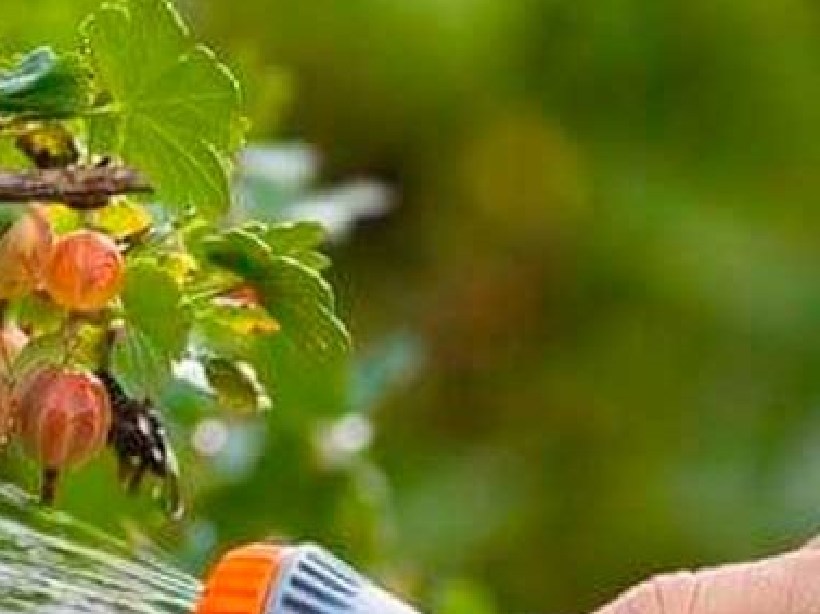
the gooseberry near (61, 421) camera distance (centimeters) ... 131
